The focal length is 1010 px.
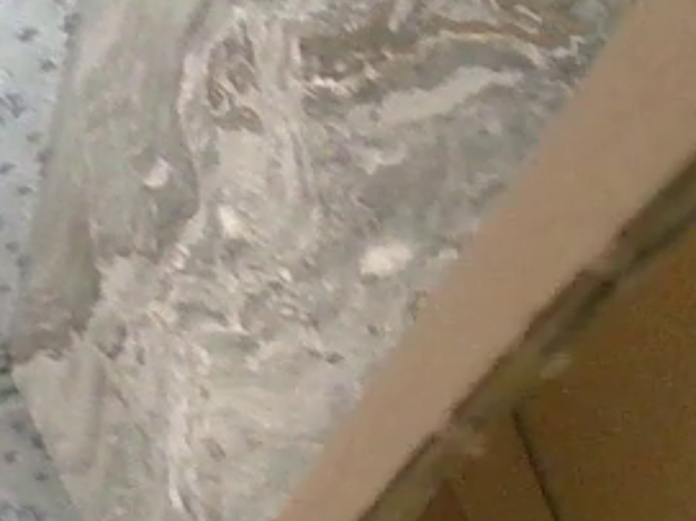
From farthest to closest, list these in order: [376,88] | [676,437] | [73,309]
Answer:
1. [73,309]
2. [376,88]
3. [676,437]

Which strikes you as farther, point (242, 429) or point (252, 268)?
point (242, 429)

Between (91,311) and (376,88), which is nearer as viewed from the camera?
(376,88)

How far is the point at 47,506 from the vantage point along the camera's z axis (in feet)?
2.646

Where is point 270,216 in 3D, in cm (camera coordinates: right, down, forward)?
(-3.6, -2.0, 46.5)

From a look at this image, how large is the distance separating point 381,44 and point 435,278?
90 mm

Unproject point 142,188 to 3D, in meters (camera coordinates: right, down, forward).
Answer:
(-0.116, -0.041, 0.556)

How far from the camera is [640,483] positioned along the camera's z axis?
1.071ft

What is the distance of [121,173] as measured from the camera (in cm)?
57.2

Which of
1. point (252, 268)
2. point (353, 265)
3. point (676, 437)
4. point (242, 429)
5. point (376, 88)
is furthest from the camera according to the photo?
point (242, 429)

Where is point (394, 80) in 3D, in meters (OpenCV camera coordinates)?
(0.016, -0.067, 0.383)

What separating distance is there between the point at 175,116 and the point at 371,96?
5.98 inches

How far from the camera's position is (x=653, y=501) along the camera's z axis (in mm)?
324

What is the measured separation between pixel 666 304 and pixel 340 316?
16.5 cm

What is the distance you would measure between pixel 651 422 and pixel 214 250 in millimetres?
254

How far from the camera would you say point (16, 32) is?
589mm

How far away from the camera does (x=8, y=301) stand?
0.795 m

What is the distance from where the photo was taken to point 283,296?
47.0 centimetres

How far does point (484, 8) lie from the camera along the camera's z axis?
34.4 cm

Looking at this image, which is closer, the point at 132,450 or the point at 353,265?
the point at 353,265

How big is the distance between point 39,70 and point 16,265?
20.2cm

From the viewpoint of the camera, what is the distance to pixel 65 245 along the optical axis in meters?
0.661

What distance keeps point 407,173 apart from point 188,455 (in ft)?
0.882
